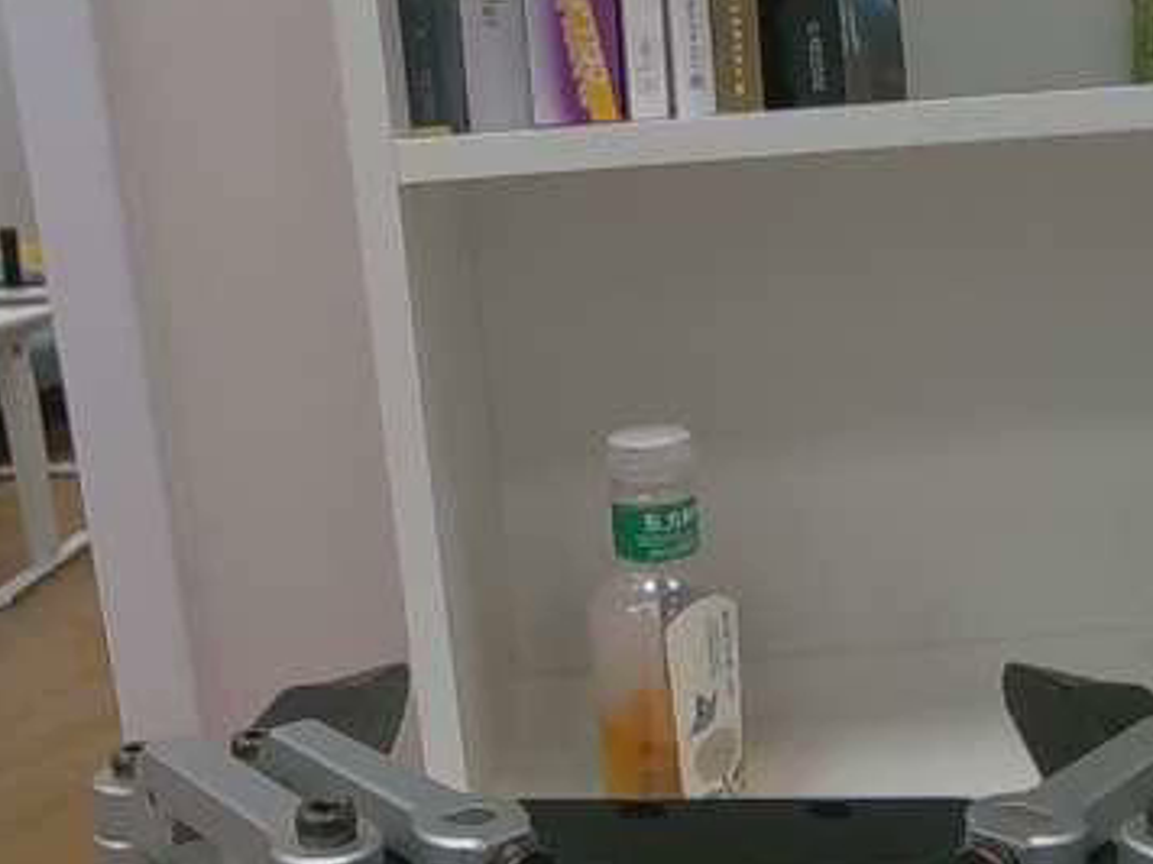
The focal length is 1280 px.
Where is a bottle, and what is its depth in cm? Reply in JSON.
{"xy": [662, 635], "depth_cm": 57.8}
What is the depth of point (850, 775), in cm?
67.4
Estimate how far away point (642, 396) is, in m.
0.787
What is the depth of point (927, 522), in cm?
80.7
